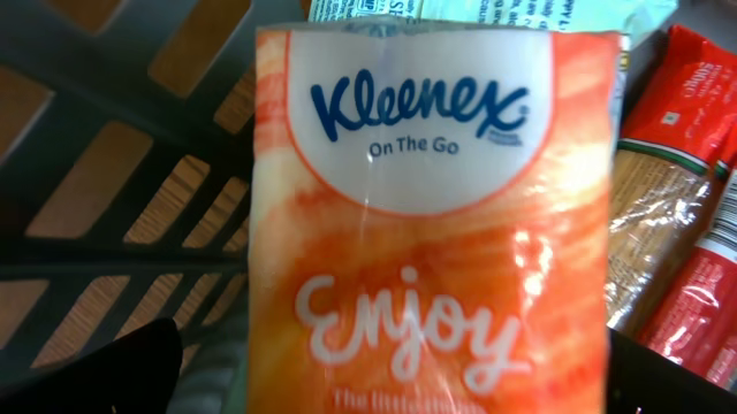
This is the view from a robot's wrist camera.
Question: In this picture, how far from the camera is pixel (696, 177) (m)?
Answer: 0.145 metres

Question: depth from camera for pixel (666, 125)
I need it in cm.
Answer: 15.5 centimetres

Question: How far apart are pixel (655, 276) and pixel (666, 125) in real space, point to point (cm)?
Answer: 6.4 centimetres

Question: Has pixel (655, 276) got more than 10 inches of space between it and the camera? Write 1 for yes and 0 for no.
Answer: 0

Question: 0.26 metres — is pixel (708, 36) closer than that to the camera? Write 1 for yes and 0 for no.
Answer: 1

